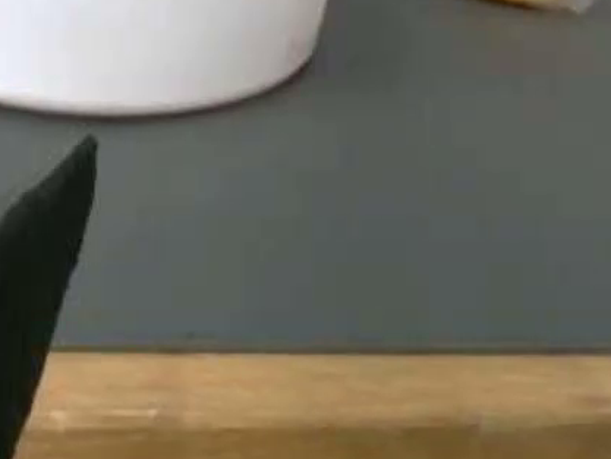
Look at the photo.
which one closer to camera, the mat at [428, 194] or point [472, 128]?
mat at [428, 194]

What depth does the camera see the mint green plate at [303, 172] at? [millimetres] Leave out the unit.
mint green plate not visible

